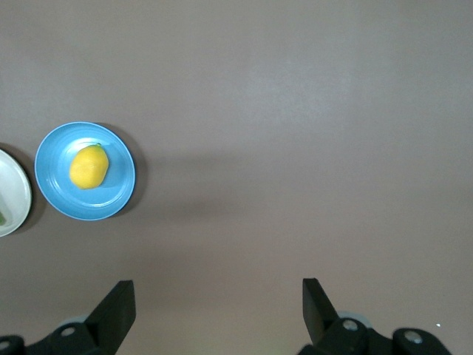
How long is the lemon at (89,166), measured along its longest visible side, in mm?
It's 88 mm long.
